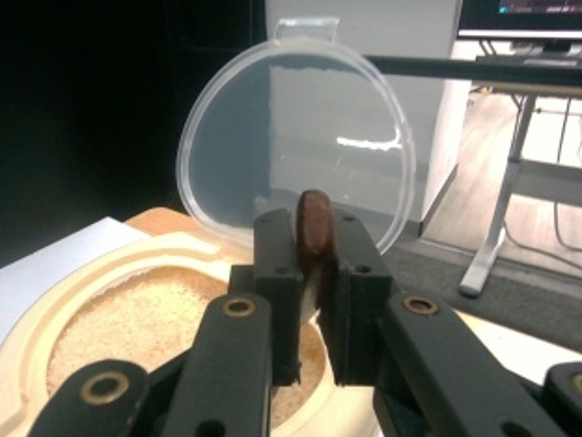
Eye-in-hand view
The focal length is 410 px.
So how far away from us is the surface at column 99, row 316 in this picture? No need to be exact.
approx. 23 cm
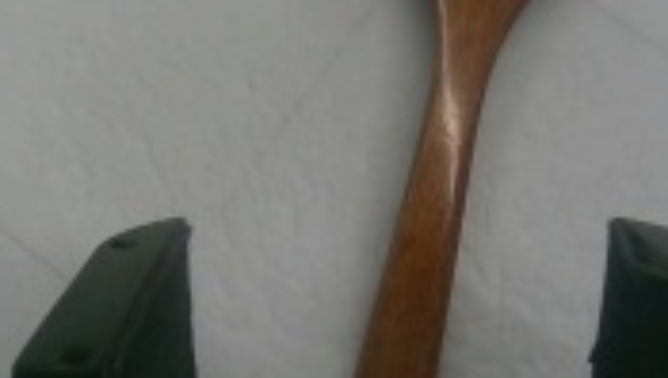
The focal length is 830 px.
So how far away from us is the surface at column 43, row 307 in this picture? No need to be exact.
approx. 14 cm
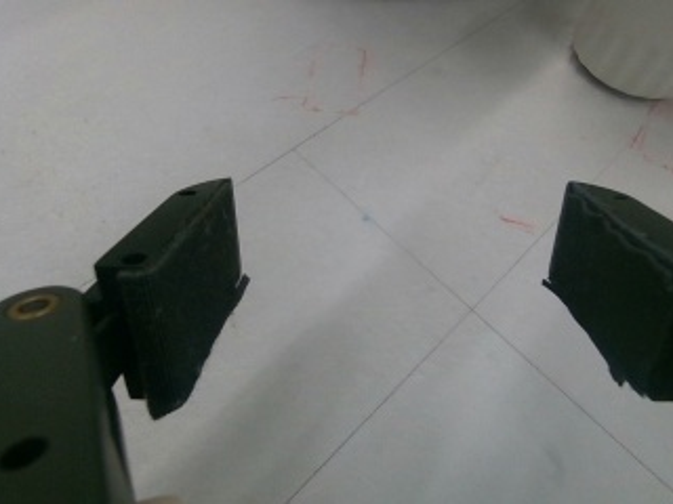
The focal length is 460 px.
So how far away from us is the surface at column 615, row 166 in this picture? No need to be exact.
approx. 19 cm
